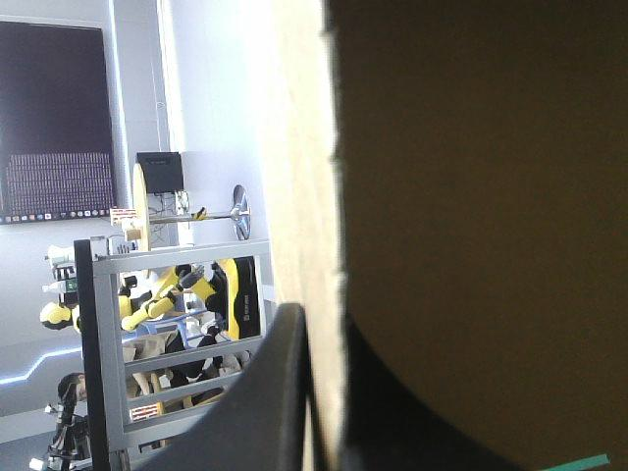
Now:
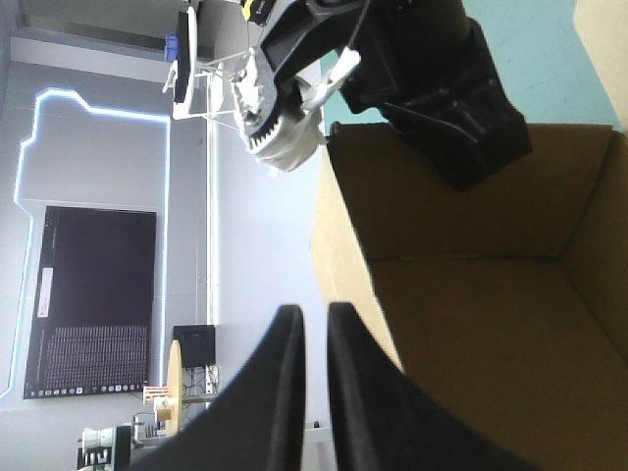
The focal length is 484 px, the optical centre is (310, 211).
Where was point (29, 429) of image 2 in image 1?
[2, 253]
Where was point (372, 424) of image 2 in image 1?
on the gripper
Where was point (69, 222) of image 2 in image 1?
[4, 39]
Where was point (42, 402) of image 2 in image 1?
[12, 228]
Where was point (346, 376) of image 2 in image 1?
on the gripper
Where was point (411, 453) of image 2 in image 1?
on the gripper
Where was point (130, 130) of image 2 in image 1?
out of view
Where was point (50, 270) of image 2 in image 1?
out of view
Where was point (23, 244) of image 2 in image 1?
out of view
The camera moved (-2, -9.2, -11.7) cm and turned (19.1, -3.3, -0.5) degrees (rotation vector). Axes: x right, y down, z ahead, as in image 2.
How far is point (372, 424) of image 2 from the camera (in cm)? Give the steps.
In image 1: it moves with the camera, so can't triangulate
Estimated depth ~ 6.8 cm
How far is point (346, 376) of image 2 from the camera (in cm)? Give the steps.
In image 1: it moves with the camera, so can't triangulate
Estimated depth ~ 8.4 cm
